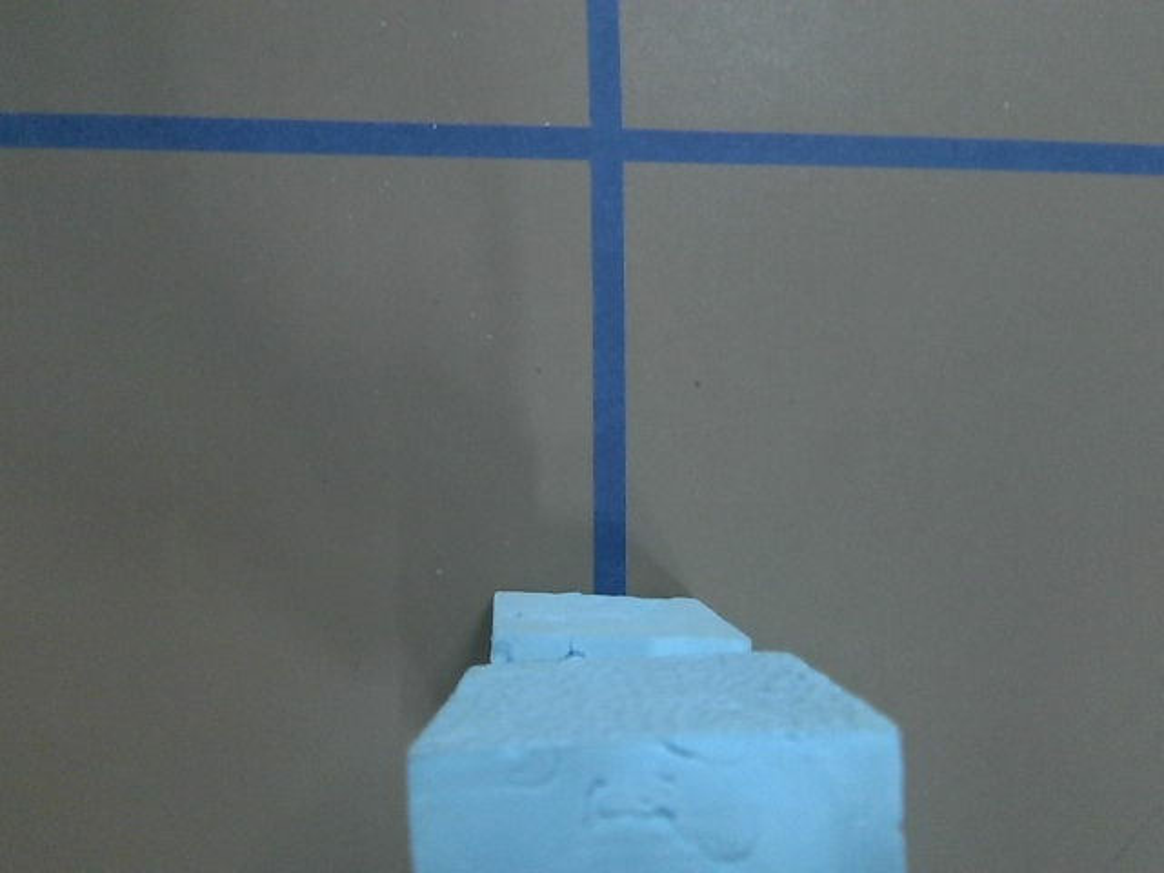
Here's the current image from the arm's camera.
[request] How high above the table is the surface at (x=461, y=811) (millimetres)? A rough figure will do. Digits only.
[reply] 153
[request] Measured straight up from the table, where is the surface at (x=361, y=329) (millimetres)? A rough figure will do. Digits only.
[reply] 0
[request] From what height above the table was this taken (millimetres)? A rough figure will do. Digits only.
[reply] 252
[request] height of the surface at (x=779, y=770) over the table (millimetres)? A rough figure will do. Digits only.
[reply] 155
